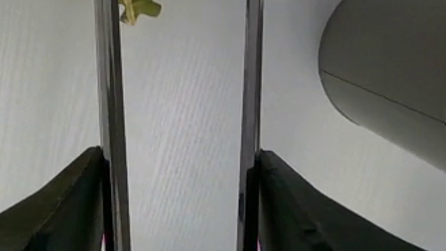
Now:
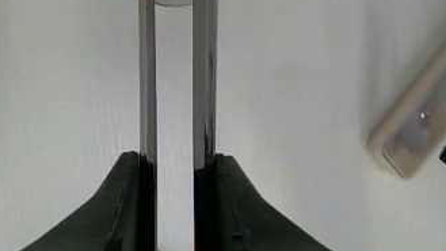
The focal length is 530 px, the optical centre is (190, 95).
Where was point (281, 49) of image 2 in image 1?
out of view
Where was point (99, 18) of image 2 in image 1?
[286, 119]
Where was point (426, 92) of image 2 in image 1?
out of view
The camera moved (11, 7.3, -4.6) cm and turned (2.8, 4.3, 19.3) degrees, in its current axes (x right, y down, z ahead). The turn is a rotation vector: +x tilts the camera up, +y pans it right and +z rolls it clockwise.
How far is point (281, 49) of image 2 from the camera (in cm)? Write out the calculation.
In image 1: out of view, so can't triangulate
Depth ≈ 44.4 cm
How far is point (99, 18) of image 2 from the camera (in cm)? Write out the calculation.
In image 1: (286, 119)
Lens distortion: small
Without the rotation = (286, 119) rotated by (-2.8, -4.3, -19.3) degrees = (253, 118)
Parallax in x = 253 - 99 = 154 px
Pixels from centre = 253 - 190 = 63 px
Depth = (focal length * move right - pixels from centre * move ahead) / parallax = (530 * 11 - 63 * (-4.6)) / 154 = (5830 - (-289.8)) / 154 = 6119.8 / 154 = 39.7 cm
